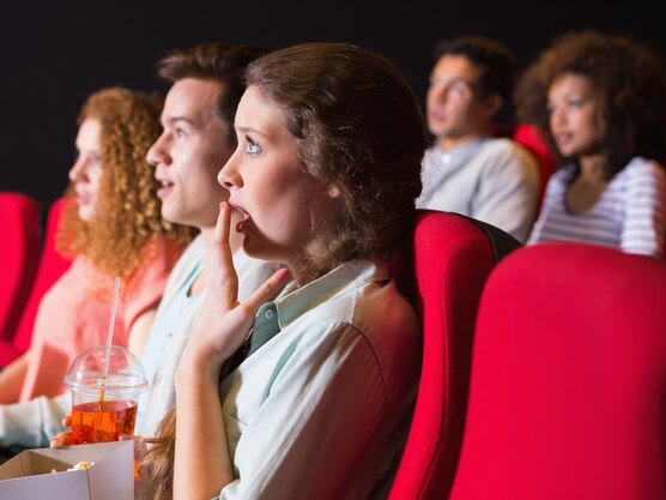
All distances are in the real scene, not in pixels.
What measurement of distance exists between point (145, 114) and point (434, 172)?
1437 millimetres

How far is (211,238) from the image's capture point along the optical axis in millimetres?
1730

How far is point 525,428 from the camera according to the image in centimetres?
81

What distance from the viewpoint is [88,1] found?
14.7ft

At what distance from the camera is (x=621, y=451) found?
717 millimetres

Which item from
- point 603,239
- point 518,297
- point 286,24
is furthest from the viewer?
point 286,24

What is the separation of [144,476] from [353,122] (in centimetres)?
54

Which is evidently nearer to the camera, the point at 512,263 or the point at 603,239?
the point at 512,263

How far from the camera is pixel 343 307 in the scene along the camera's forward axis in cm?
109

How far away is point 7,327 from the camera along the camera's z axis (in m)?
2.91

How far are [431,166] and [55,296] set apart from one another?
1.64m

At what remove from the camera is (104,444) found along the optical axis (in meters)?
1.09

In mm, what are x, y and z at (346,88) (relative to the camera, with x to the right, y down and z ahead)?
(17, -196, 1155)

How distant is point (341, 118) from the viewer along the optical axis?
1.16 m

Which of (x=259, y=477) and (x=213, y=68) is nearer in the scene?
(x=259, y=477)

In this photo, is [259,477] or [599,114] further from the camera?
[599,114]

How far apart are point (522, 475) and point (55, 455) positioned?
22.9 inches

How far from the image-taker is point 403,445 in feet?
3.67

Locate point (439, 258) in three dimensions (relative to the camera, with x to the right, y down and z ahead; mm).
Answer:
(112, 9, 1007)

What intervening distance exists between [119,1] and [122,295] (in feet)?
9.30

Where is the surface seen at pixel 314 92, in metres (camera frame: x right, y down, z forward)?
(-0.02, -0.19, 1.17)

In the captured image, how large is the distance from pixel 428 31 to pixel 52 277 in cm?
230

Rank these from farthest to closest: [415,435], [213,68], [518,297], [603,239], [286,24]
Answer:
1. [286,24]
2. [603,239]
3. [213,68]
4. [415,435]
5. [518,297]
